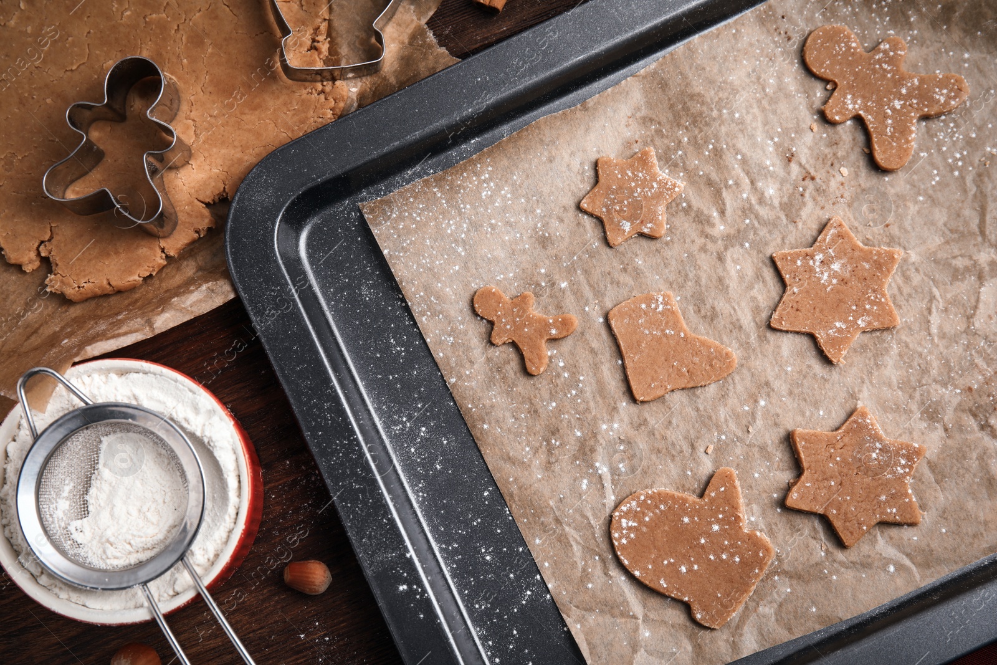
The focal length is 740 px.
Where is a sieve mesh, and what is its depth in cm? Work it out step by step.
Location: (116, 468)
Endpoints: (52, 543), (159, 437)
Size in pixels = sqrt((159 - 52)**2 + (543 - 437)**2) = 151 px
Actual size ~ 5.8 cm
Depth = focal length * actual size / size in pixels = 740 * 5.8 / 151 = 28.4 cm
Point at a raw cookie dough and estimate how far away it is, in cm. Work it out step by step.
Location: (693, 546)
Endpoints: (617, 507), (757, 580)
Size in pixels = sqrt((757 - 617)**2 + (580 - 507)**2) = 158 px
Actual size ~ 6.2 cm
Depth = focal length * actual size / size in pixels = 740 * 6.2 / 158 = 29.0 cm
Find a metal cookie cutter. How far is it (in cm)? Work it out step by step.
Location: (94, 151)
Endpoints: (104, 211), (144, 58)
Size in pixels = sqrt((144 - 104)**2 + (211 - 58)**2) = 158 px
Actual size ~ 6.6 cm
Depth = focal length * actual size / size in pixels = 740 * 6.6 / 158 = 30.9 cm
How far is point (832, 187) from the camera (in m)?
0.308
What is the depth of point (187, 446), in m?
0.277
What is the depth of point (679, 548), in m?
0.293
